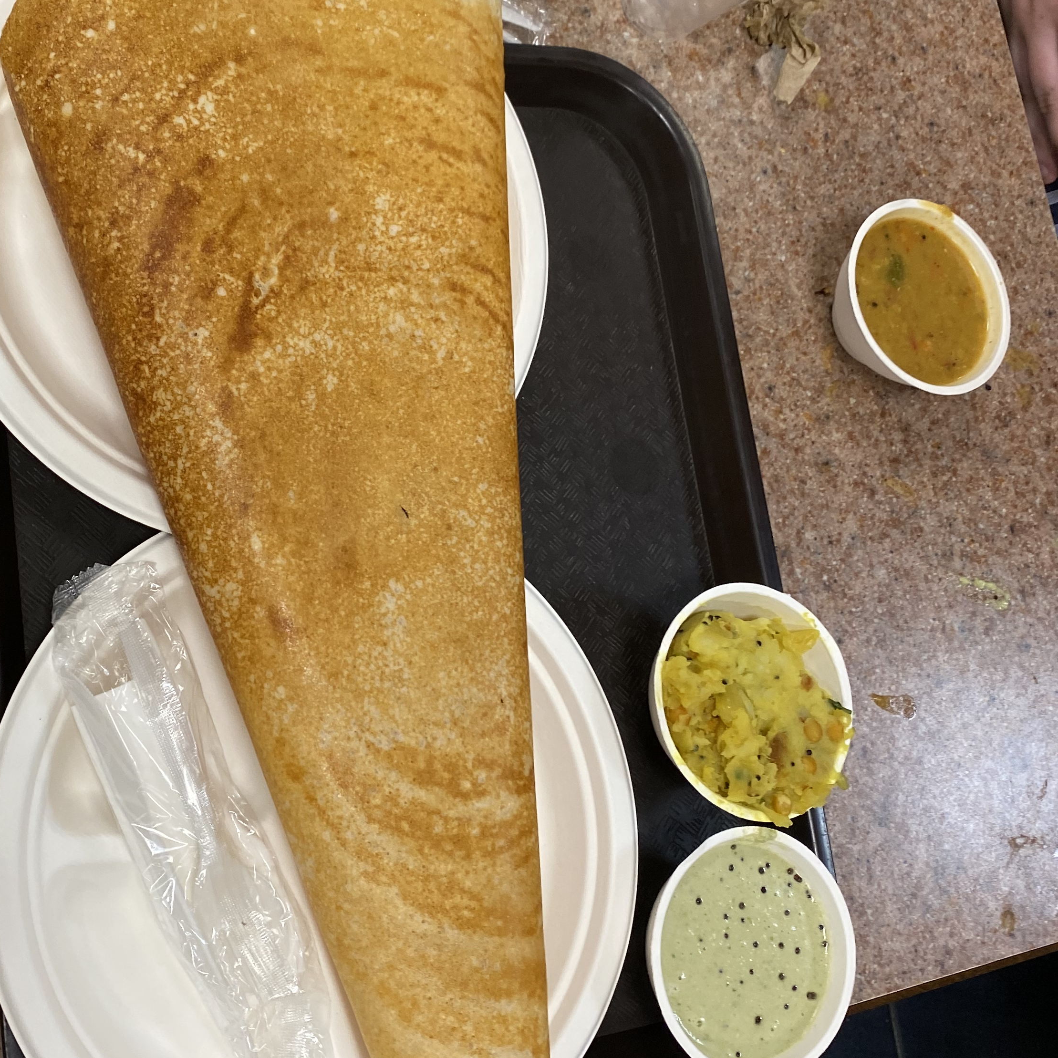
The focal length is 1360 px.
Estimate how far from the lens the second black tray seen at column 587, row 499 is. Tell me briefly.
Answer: Roughly 576 millimetres.
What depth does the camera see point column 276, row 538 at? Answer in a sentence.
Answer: I'd say 426 millimetres.
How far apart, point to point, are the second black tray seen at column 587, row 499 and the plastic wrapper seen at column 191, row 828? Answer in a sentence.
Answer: They're about 220 millimetres apart.
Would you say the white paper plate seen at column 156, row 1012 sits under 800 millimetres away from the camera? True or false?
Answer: true
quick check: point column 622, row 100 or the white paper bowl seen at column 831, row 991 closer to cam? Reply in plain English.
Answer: The white paper bowl seen at column 831, row 991, by the look of it.
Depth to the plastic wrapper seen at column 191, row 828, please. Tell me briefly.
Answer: 462 millimetres from the camera.
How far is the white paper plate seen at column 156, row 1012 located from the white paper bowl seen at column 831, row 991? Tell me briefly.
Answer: Close to 255 millimetres.
